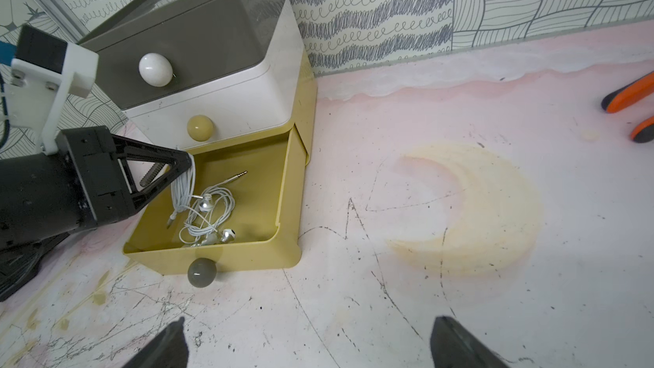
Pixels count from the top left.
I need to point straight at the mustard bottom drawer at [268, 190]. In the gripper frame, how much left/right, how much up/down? 5.6 centimetres left, 8.1 centimetres down
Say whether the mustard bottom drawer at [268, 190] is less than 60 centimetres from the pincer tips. yes
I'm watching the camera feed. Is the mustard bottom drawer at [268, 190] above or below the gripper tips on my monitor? above
